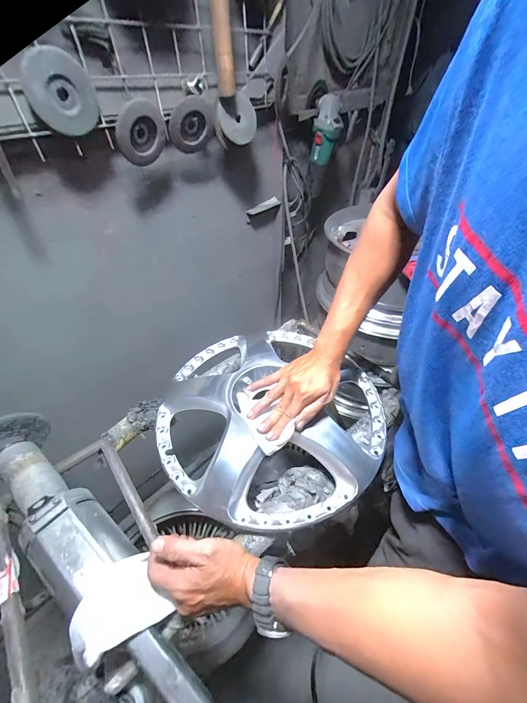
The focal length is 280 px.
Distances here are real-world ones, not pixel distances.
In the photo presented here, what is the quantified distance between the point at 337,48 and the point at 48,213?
88.9 centimetres

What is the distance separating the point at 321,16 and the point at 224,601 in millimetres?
1211

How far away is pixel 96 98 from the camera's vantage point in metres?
0.436

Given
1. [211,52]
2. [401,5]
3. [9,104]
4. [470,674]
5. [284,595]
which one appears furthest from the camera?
[401,5]

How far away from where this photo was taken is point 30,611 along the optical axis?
36.3cm

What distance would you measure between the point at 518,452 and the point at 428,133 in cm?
29.2

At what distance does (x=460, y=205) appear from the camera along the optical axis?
0.764ft

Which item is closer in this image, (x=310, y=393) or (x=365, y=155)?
(x=310, y=393)

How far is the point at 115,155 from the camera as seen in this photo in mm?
512

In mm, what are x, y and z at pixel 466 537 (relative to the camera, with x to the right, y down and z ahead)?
(255, 233, 345)

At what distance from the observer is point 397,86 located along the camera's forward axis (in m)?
0.943

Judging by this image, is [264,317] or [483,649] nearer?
[483,649]

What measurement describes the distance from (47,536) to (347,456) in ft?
1.444

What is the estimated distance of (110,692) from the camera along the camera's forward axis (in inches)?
12.17

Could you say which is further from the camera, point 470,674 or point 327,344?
point 327,344

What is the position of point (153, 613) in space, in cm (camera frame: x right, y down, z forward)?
(-13.2, 31.4, 32.8)

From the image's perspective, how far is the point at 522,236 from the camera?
0.179 m

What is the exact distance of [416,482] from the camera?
0.420 meters

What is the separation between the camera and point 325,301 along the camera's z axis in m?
0.989

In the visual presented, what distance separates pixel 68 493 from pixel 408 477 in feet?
1.676

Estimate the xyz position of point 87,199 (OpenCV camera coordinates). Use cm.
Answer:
(-32.5, -28.0, 52.5)

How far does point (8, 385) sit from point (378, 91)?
1.330 m

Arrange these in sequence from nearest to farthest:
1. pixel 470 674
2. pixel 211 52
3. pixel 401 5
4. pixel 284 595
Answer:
1. pixel 470 674
2. pixel 284 595
3. pixel 211 52
4. pixel 401 5
